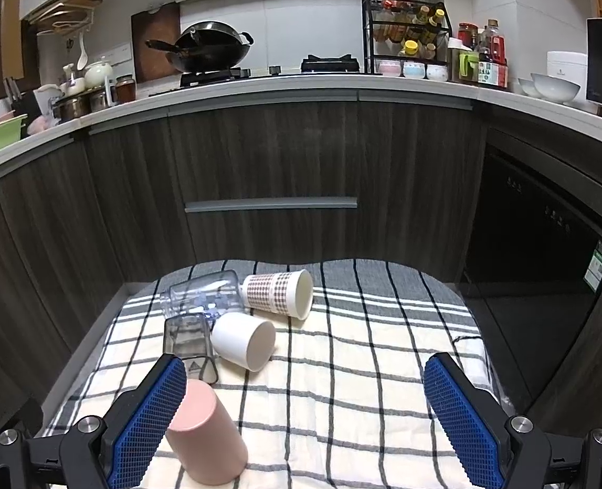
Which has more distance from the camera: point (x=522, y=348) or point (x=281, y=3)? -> Point (x=281, y=3).
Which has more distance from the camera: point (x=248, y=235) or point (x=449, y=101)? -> Point (x=248, y=235).
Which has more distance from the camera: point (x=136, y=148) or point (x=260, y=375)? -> Point (x=136, y=148).
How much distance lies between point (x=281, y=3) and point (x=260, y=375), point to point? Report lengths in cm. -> Roughly 152.1 centimetres.
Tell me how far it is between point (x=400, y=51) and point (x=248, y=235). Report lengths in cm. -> Roughly 104.7 centimetres.
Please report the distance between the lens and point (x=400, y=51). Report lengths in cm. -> Roughly 121.5 centimetres.
